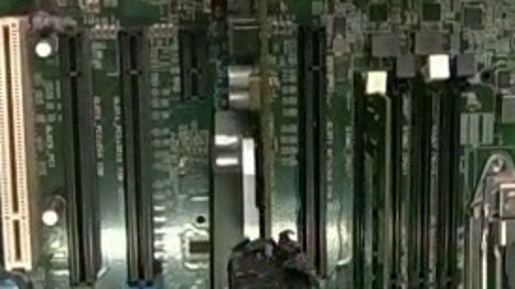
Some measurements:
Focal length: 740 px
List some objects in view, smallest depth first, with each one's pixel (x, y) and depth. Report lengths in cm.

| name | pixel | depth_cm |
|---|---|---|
| black memory slot | [132, 45] | 25.3 |
| black memory slot | [78, 145] | 25.3 |
| black memory slot | [311, 40] | 25.3 |

